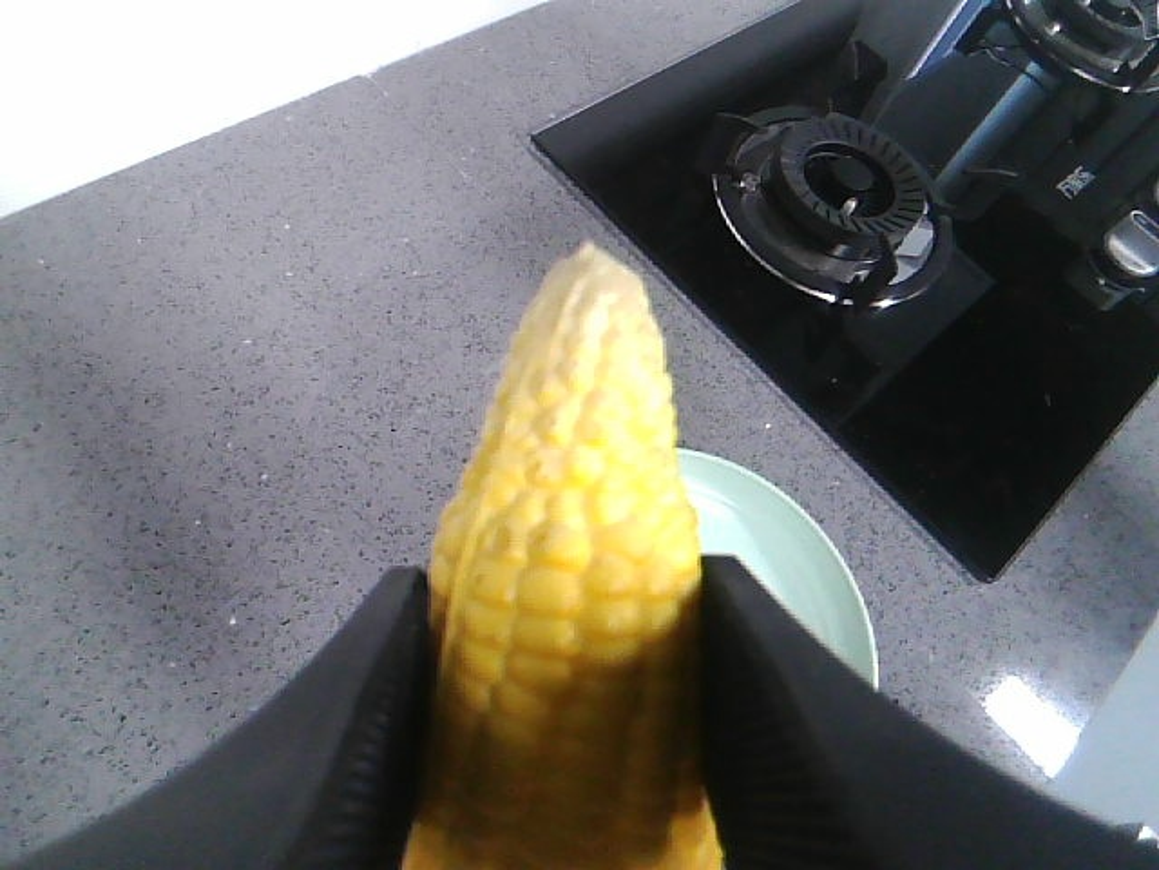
Say the depth of the corn near (x=565, y=562). (in centimetres) Roughly is fine. Digits only.
Answer: 10
Does the burner near (x=823, y=198) surpass 38 cm in width? Write 1 for yes and 0 for no.
Answer: 0
between the burner near (x=823, y=198) and the green plate near (x=750, y=521) which is further from camera
Answer: burner
